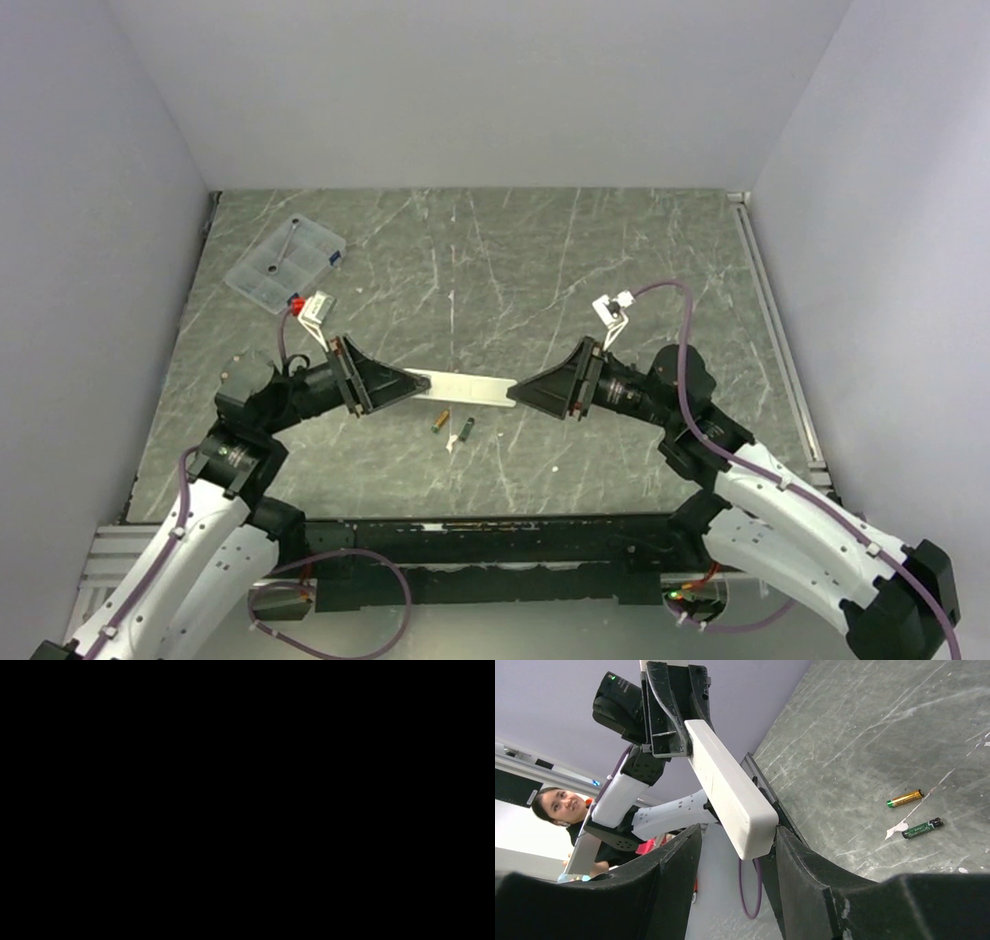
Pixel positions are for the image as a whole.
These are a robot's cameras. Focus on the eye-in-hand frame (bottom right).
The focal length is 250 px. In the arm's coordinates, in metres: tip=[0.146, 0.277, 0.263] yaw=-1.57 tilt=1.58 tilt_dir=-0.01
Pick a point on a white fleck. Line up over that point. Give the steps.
White fleck: pixel (897, 829)
Where the gripper would land: (738, 831)
Gap right in the image ≈ -0.009 m (measured parallel to the ground, though from here the point appears right of the landing spot)
Gap up in the image ≈ 0.100 m
Image right, in the arm's axes = (cos(yaw), sin(yaw)) = (cos(-1.57), sin(-1.57)) = (0.001, -1.000)
Image up, in the arm's axes = (-sin(yaw), cos(yaw)) = (1.000, 0.001)
Move = gap right × image right + gap up × image up = -0.009 × (0.001, -1.000) + 0.100 × (1.000, 0.001) = (0.100, 0.009) m
New position = tip + move = (0.146, 0.277) + (0.100, 0.009) = (0.246, 0.286) m
Distance to move = √(0.100² + 0.009²) = 0.100 m
Lined up already (within 0.02 m)? 0.100 ≥ 0.02, so no
